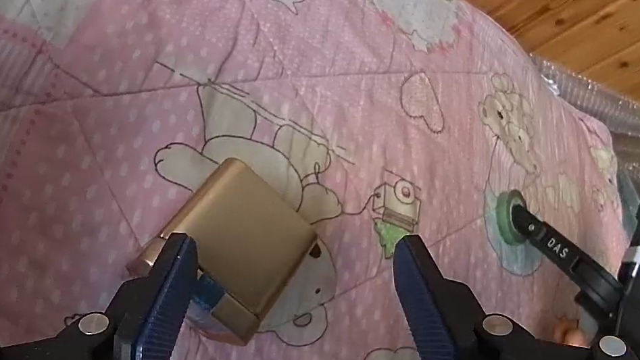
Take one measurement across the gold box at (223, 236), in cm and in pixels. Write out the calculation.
True size: about 4.5 cm
Edge pixels: (184, 205), (285, 286)
Size in the image = sqrt((285 - 184)^2 + (286 - 205)^2) = 129 px
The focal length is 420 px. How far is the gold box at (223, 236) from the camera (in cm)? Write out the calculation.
Depth = focal length * true size / size in the image = 420 * 4.5 / 129 = 14.7 cm
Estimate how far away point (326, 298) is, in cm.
20.0
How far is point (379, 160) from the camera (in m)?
0.256
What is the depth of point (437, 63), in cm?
33.6
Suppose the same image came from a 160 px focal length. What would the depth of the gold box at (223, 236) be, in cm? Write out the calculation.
Depth = focal length * true size / size in the image = 160 * 4.5 / 129 = 5.6 cm
